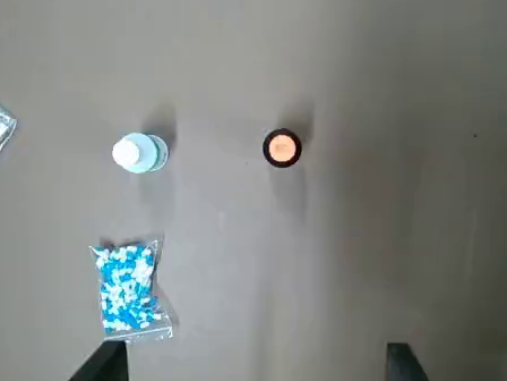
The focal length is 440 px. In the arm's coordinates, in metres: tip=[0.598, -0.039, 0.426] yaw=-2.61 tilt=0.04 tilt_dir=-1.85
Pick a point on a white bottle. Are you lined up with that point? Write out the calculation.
White bottle: pixel (138, 152)
Going straight down, the gripper lands at: (271, 214)
Offset right in the picture ≈ -0.143 m
Offset up in the picture ≈ 0.079 m
Picture right, in the arm's axes = (cos(yaw), sin(yaw)) = (cos(-2.61), sin(-2.61)) = (-0.862, -0.507)
Picture up, in the arm's axes = (-sin(yaw), cos(yaw)) = (0.507, -0.862)
Move = offset right × picture right + offset up × picture up = -0.143 × (-0.862, -0.507) + 0.079 × (0.507, -0.862) = (0.163, 0.004) m
Target = tip + move = (0.598, -0.039) + (0.163, 0.004) = (0.761, -0.035) m
Distance to move = √(0.163² + 0.004²) = 0.163 m
Lined up (within 0.02 m)? 0.163 ≥ 0.02, so no
